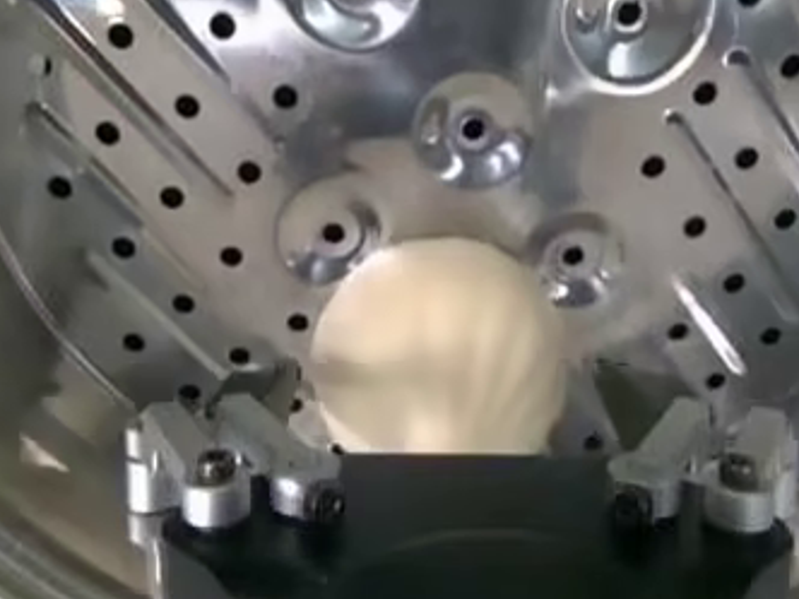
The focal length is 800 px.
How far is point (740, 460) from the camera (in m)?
0.16
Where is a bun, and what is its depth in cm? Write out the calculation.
Location: (434, 350)
Endpoints: (311, 345), (569, 345)
Apparent span = 569 - 311 = 258 px
True span ≈ 7.9 cm
Distance from the camera = focal length * true span / apparent span = 800 * 7.9 / 258 = 24.5 cm
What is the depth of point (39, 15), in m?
0.21
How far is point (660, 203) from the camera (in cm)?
23.3
